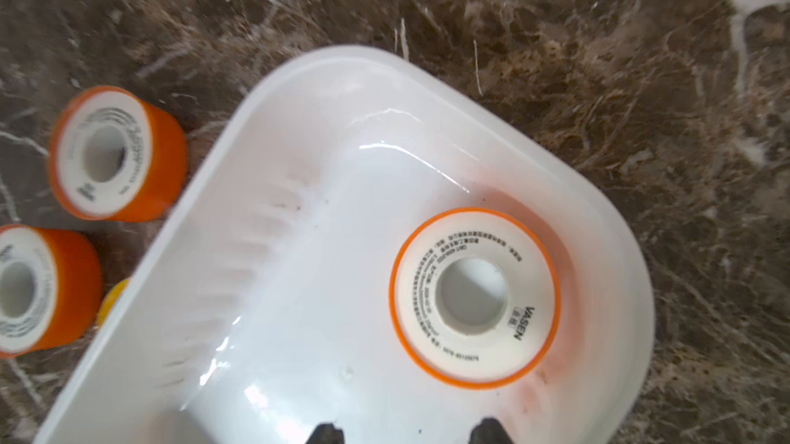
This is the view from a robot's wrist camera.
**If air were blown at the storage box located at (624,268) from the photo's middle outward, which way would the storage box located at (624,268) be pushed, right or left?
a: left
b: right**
b: right

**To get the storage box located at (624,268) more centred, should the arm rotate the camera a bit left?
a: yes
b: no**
b: no

